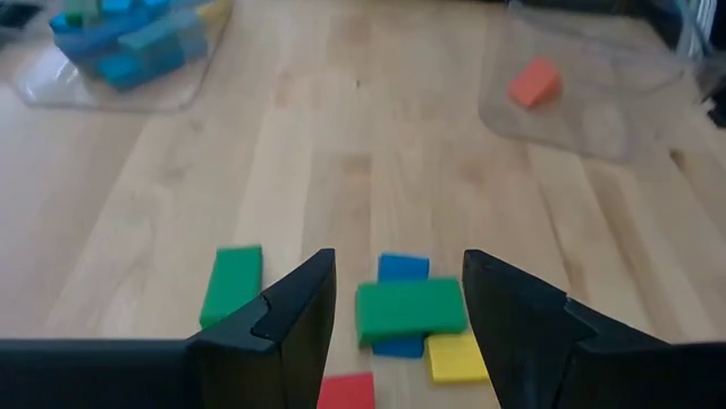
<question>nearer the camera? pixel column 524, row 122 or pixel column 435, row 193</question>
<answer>Pixel column 435, row 193</answer>
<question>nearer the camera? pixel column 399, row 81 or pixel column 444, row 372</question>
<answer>Pixel column 444, row 372</answer>
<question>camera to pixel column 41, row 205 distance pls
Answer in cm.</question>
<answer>25.1 centimetres</answer>
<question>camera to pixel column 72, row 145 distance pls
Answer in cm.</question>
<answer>28.2 centimetres</answer>
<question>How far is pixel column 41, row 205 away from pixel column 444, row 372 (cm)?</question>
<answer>28.7 centimetres</answer>
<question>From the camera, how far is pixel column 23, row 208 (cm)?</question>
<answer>24.8 centimetres</answer>
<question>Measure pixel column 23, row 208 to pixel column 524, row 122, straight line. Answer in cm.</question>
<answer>40.6 centimetres</answer>
